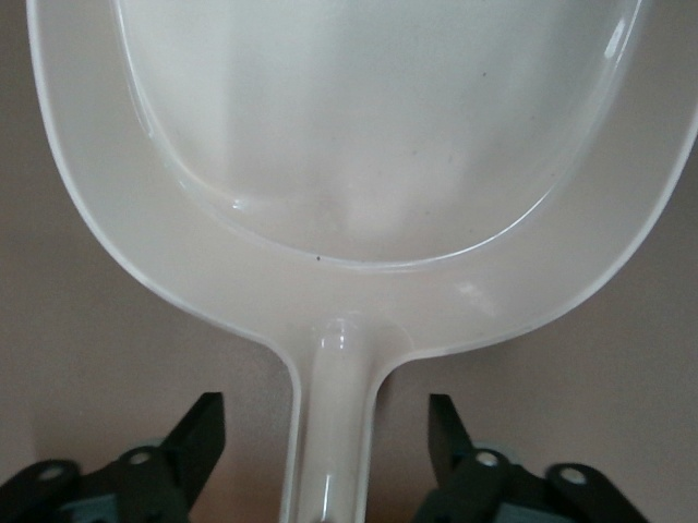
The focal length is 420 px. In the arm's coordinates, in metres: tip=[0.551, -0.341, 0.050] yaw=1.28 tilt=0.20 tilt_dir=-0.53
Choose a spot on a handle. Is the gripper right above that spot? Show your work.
Handle: at (333, 436)
Spot straight below the gripper: (325, 425)
Gap right in the picture ≈ 0.002 m
Gap up in the picture ≈ -0.004 m
Picture right, in the arm's axes = (cos(yaw), sin(yaw)) = (cos(1.28), sin(1.28)) = (0.287, 0.958)
Picture up, in the arm's axes = (-sin(yaw), cos(yaw)) = (-0.958, 0.287)
Move = gap right × picture right + gap up × picture up = 0.002 × (0.287, 0.958) + (-0.004) × (-0.958, 0.287) = (0.004, 0.001) m
New position = tip + move = (0.551, -0.341) + (0.004, 0.001) = (0.555, -0.340) m
Distance to move = √(0.004² + 0.001²) = 0.004 m
Lined up (within 0.02 m)? 0.004 < 0.02, so yes
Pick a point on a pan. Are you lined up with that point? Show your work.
Pan: at (371, 131)
Spot straight below the gripper: (325, 425)
Gap right in the picture ≈ 0.017 m
Gap up in the picture ≈ 0.111 m
Picture right, in the arm's axes = (cos(yaw), sin(yaw)) = (cos(1.28), sin(1.28)) = (0.287, 0.958)
Picture up, in the arm's axes = (-sin(yaw), cos(yaw)) = (-0.958, 0.287)
Move = gap right × picture right + gap up × picture up = 0.017 × (0.287, 0.958) + 0.111 × (-0.958, 0.287) = (-0.101, 0.048) m
New position = tip + move = (0.551, -0.341) + (-0.101, 0.048) = (0.450, -0.293) m
Distance to move = √((-0.101)² + 0.048²) = 0.112 m
Lined up (within 0.02 m)? 0.112 ≥ 0.02, so no
